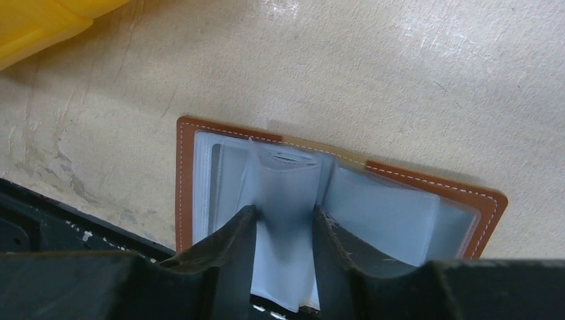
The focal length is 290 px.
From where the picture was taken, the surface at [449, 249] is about 15 cm away.
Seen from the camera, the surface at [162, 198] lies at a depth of 18 cm.
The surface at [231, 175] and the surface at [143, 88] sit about 7 cm from each other.
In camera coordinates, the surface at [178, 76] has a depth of 15 cm.
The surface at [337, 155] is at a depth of 14 cm.
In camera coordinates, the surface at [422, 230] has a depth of 14 cm.
